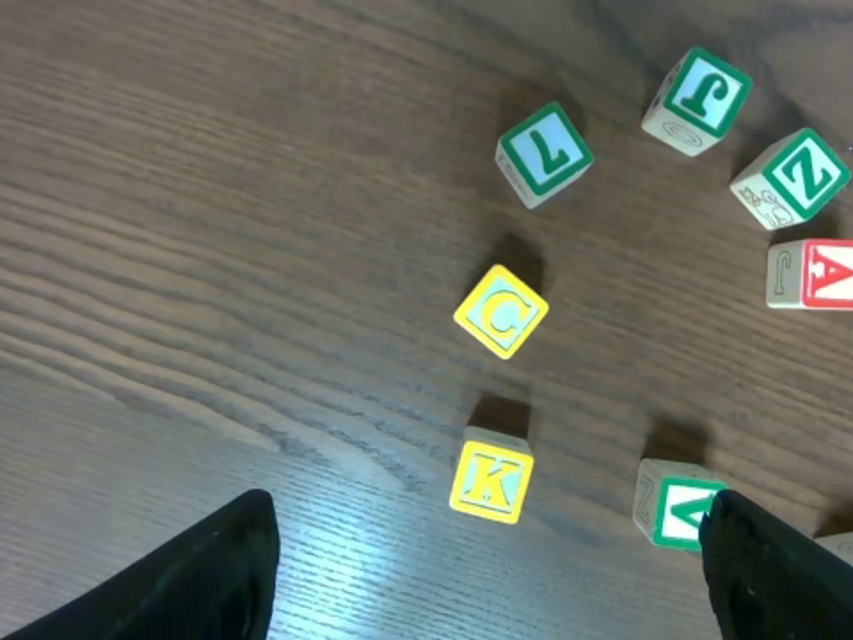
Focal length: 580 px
Work out where to send the fingers, relative to themselves, to reach the block located at x=704, y=91. Use millimeters.
Right 93mm / up 52mm / forward 191mm.
Would moving the gripper 70mm in its pointing direction leave it still before the yellow cube located at x=503, y=310? Return a boolean.
True
sideways move needed to align with the yellow cube located at x=503, y=310? Use millimeters.
Right 8mm.
